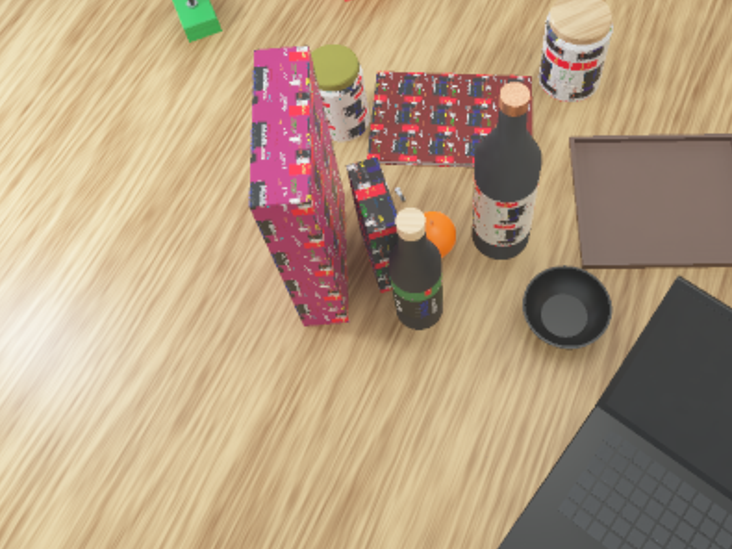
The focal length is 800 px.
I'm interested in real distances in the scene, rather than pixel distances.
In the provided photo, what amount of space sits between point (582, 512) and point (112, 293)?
2.100ft

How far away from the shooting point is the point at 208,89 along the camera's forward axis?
120.1cm

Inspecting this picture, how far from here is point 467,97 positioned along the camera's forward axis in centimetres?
113.9

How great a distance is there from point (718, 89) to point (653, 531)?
0.631 metres

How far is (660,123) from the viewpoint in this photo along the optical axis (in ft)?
3.613

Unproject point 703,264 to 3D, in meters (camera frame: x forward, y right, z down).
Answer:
(0.995, 0.431, -0.012)

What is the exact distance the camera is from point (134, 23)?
50.02 inches

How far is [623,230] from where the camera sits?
1.034 metres

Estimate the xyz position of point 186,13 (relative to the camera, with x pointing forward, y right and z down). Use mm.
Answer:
(1224, -271, -395)

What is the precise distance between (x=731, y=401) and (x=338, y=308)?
45.5cm

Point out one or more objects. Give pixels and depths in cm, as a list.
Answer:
- tray (662, 203): 104.5 cm
- bottle (506, 178): 86.3 cm
- jar (341, 91): 103.8 cm

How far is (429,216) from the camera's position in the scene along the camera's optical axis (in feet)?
3.326

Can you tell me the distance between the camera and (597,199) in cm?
105.7

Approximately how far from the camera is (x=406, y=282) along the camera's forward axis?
2.902ft
